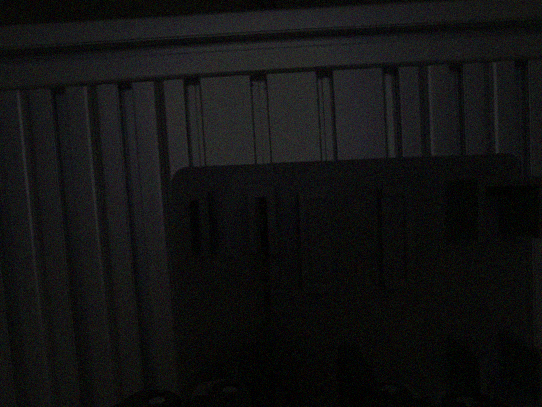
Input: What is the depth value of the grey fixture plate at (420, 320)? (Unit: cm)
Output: 25.2cm
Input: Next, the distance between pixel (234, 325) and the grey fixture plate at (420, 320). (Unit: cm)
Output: 11.2cm
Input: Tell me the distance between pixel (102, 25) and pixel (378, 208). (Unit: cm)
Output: 19.5cm
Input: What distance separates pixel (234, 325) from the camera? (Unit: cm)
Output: 25.0cm
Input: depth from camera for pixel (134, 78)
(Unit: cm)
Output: 25.5cm
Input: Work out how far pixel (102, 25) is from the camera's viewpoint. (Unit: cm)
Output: 25.3cm
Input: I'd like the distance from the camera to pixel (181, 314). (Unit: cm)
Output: 25.0cm
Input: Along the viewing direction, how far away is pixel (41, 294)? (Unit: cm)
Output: 25.4cm
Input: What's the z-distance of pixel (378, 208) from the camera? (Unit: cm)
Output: 24.8cm
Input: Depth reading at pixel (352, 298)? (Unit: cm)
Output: 25.1cm
